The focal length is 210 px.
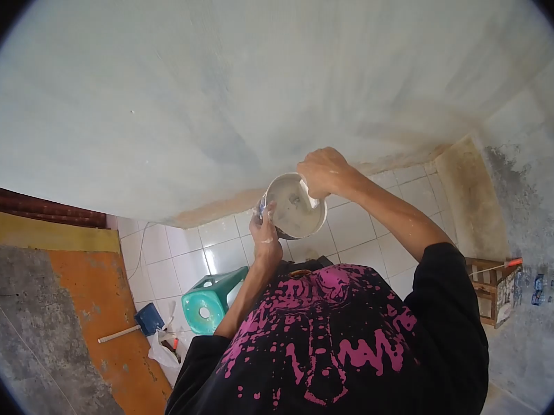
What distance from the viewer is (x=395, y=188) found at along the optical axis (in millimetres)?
1378

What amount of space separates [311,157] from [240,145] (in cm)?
32.3

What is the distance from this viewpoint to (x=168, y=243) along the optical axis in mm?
1432

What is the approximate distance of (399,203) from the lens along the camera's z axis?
29.7 cm

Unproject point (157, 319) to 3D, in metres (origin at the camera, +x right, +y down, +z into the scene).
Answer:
(-0.958, 0.876, 1.324)

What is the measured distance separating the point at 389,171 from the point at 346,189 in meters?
1.28

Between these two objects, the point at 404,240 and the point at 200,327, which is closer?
the point at 404,240

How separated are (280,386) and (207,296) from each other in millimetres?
857

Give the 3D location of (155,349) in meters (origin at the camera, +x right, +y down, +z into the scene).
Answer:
(-0.893, 1.015, 1.096)

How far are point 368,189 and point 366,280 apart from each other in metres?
0.17

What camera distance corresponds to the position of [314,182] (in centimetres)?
34.8

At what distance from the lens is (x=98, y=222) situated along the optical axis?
136.2cm

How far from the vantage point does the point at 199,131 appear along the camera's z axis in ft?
1.61

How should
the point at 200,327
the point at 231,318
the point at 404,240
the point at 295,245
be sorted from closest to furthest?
1. the point at 404,240
2. the point at 231,318
3. the point at 200,327
4. the point at 295,245

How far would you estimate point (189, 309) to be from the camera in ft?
3.02

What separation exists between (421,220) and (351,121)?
46.8 centimetres

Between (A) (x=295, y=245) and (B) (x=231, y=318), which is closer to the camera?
(B) (x=231, y=318)

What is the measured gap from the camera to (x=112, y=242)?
1360 millimetres

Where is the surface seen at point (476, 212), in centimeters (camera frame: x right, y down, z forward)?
(138.0, 2.1, 98.9)

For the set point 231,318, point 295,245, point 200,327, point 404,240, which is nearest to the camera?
point 404,240

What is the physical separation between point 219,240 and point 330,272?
118.3 cm

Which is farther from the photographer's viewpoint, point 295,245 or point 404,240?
point 295,245

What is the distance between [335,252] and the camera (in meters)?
1.31
